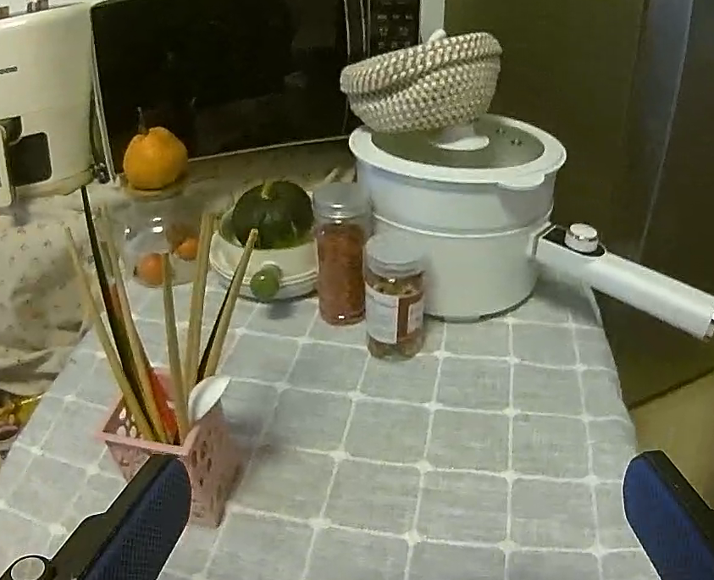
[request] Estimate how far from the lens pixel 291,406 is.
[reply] 476mm
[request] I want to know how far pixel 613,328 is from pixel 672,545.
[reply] 686mm
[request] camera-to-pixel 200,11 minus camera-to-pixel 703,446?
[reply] -174mm
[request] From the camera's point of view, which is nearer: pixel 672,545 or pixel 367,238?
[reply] pixel 672,545
